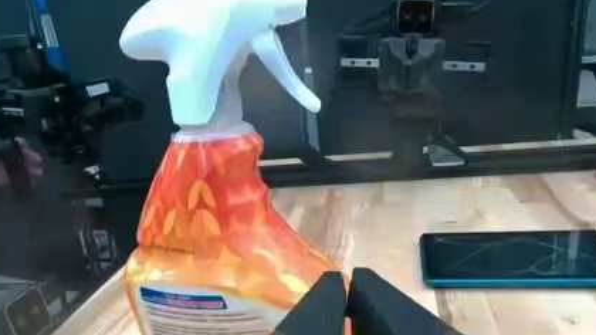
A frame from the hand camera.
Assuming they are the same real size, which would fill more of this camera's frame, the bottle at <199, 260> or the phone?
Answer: The bottle.
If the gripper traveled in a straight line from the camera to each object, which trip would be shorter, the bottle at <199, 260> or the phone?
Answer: The bottle.
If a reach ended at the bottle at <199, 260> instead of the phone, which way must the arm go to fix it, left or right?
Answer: Right.
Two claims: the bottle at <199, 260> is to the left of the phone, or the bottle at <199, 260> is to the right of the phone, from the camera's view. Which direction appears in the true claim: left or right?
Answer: Left.
